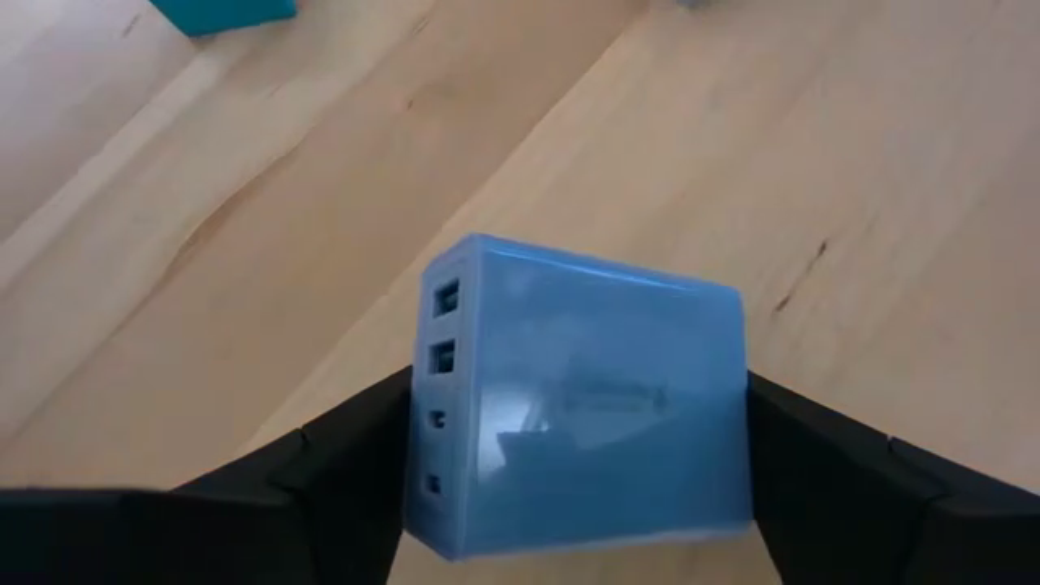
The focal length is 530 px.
- the light blue rectangular block at x=579, y=382_width: 6 centimetres.
- distance camera to the light blue rectangular block at x=579, y=382: 8 centimetres.
